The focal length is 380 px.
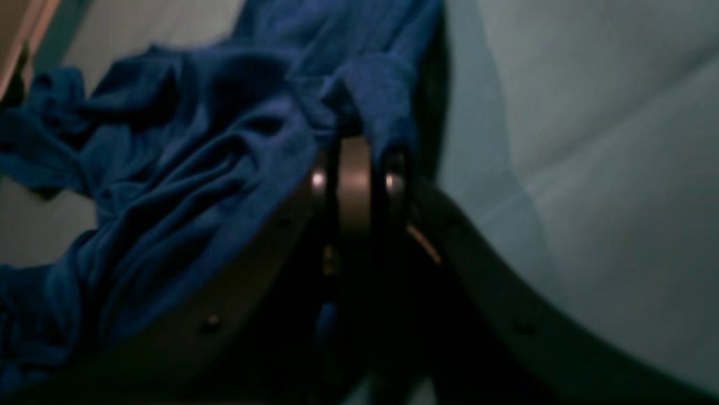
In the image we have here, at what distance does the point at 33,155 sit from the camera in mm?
359

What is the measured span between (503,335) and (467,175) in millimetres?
85

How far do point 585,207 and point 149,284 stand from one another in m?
0.19

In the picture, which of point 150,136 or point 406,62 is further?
point 150,136

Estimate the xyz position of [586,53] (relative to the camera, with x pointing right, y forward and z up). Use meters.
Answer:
(0.071, 0.115, 0.046)

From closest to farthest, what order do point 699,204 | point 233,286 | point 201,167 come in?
point 233,286, point 699,204, point 201,167

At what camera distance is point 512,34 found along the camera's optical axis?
0.13 metres

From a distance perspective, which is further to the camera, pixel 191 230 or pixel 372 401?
pixel 191 230

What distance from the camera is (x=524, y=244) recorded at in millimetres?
121

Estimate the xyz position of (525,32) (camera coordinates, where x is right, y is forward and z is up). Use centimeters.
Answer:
(5.7, 12.6, 5.8)

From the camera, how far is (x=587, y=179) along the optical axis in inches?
4.44

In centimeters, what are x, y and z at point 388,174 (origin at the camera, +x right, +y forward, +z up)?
(0.7, 9.3, 0.7)

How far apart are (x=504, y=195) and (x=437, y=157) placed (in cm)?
2.8

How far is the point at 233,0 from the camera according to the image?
0.740 ft

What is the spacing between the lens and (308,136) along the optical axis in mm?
154

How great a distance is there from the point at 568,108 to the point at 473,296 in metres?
0.08

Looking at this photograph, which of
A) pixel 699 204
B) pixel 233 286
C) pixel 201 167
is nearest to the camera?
pixel 233 286

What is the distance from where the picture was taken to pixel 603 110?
0.11 meters

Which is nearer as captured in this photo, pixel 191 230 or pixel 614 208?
pixel 614 208

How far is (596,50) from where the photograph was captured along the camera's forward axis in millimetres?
114

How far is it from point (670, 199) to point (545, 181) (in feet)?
0.10

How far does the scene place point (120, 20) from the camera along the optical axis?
31.6cm

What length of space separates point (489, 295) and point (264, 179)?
11.8 cm
